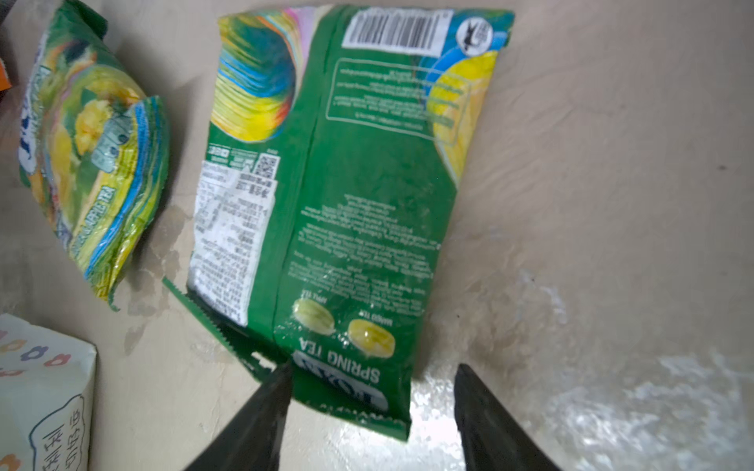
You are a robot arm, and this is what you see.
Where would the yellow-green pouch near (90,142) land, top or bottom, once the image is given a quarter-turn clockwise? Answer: Top
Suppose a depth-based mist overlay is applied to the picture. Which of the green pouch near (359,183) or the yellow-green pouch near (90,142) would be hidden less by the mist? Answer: The green pouch
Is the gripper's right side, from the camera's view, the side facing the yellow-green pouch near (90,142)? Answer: No
